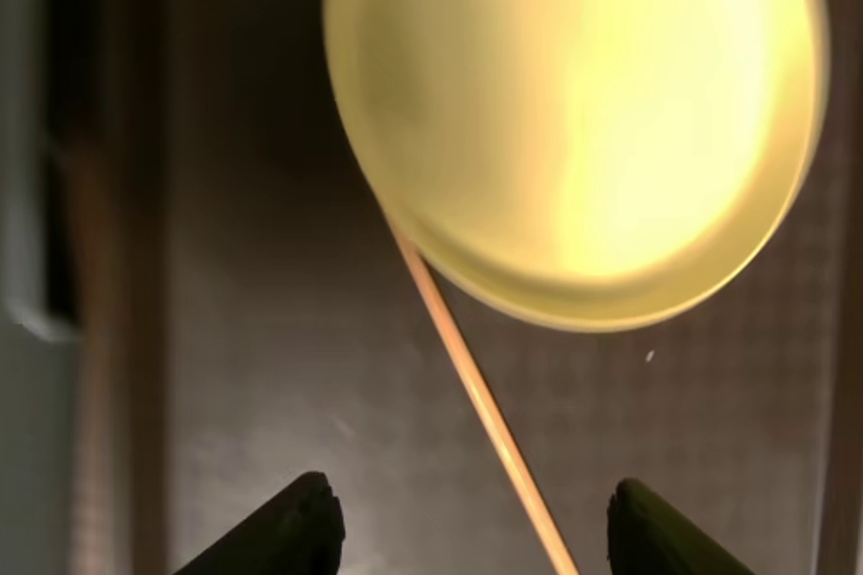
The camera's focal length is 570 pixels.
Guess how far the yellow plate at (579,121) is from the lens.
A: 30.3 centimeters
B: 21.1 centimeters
B: 21.1 centimeters
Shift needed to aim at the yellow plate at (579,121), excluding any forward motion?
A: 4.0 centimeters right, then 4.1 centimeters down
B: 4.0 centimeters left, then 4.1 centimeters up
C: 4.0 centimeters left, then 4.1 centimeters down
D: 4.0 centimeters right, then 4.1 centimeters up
D: 4.0 centimeters right, then 4.1 centimeters up
